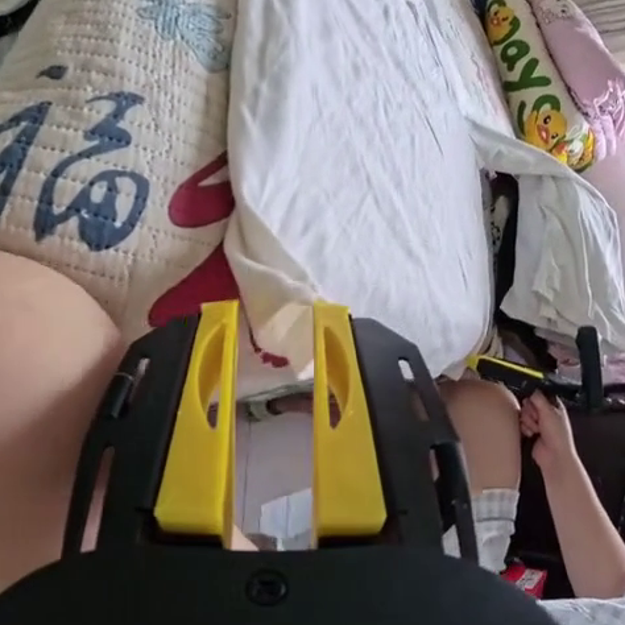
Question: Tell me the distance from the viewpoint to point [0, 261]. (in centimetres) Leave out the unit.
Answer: 13.2

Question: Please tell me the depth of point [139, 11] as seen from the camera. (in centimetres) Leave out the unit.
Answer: 18.5

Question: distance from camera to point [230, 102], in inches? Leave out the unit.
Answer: 9.2

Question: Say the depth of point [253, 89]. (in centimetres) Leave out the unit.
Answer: 23.3

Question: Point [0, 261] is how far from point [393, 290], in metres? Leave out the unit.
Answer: 0.321

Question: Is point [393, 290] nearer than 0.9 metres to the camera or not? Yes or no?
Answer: Yes

